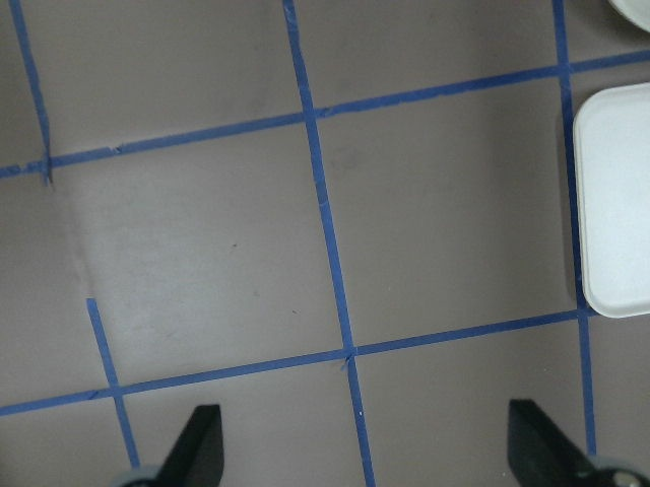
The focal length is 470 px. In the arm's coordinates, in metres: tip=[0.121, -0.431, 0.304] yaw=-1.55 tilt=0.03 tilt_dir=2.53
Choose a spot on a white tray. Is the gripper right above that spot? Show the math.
White tray: at (612, 121)
Spot straight below the gripper: (346, 265)
Gap right in the picture ≈ 0.253 m
Gap up in the picture ≈ 0.137 m
Picture right, in the arm's axes = (cos(yaw), sin(yaw)) = (cos(-1.55), sin(-1.55)) = (0.021, -1.000)
Picture up, in the arm's axes = (-sin(yaw), cos(yaw)) = (1.000, 0.021)
Move = gap right · picture right + gap up · picture up = 0.253 · (0.021, -1.000) + 0.137 · (1.000, 0.021) = (0.142, -0.250) m
Goal = tip + move = (0.121, -0.431) + (0.142, -0.250) = (0.263, -0.681) m
Length of the move = √(0.142² + (-0.250)²) = 0.288 m
Lined up (within 0.02 m)? 0.288 ≥ 0.02, so no
